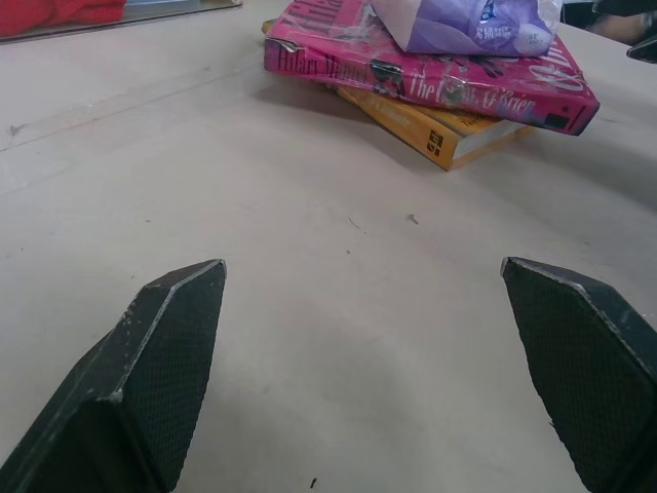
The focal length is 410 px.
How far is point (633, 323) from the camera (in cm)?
6.5
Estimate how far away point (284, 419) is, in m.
0.143
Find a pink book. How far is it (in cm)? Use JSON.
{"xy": [462, 86], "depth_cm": 27.6}
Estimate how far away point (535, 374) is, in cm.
8.6
